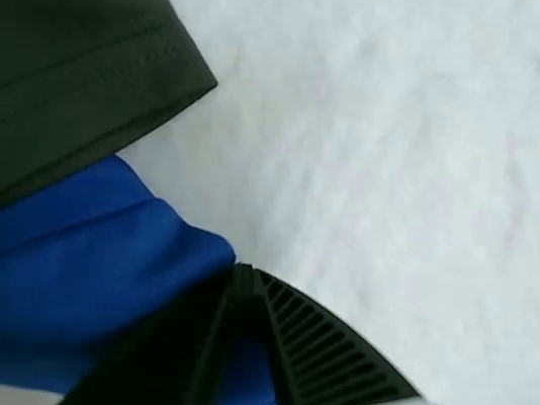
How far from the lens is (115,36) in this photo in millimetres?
107

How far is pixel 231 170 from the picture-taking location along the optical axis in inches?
4.90

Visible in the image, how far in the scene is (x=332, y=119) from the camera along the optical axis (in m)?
0.122

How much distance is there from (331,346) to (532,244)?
70 mm

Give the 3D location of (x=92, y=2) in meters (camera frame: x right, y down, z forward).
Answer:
(-0.040, -0.045, 0.104)

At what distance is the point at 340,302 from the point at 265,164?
0.146ft

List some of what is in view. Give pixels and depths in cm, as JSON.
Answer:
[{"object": "black shirt", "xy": [54, 62], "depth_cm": 10.3}, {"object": "blue shirt", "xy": [64, 275], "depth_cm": 10.3}]

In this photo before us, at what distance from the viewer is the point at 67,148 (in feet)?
0.345

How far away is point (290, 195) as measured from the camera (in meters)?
0.126

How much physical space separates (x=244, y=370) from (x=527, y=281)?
0.082m

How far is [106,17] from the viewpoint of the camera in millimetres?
106

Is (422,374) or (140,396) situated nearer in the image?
(140,396)

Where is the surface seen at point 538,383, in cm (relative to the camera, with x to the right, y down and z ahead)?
(7.7, 5.2, 13.3)

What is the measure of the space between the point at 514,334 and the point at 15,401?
14.6 cm

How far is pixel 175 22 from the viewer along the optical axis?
4.44 inches

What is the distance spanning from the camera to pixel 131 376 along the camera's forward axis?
0.087 metres

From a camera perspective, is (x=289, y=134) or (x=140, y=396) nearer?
(x=140, y=396)
